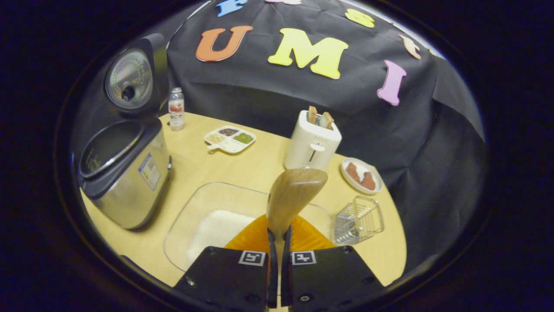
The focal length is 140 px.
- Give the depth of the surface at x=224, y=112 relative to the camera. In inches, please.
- 25.9 inches
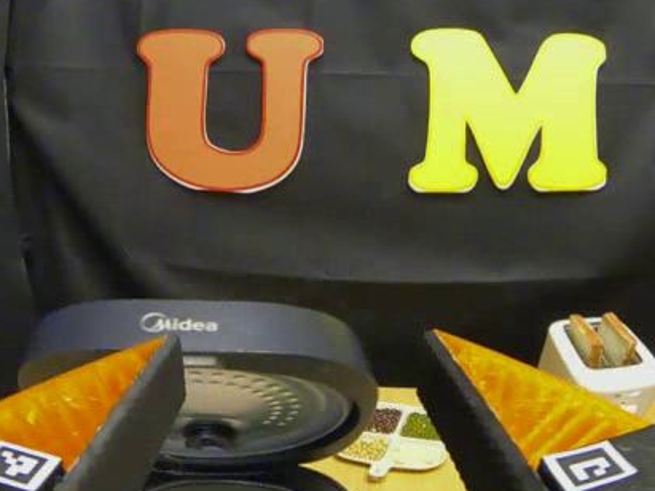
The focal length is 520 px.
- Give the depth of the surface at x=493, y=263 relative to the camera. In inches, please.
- 31.2 inches
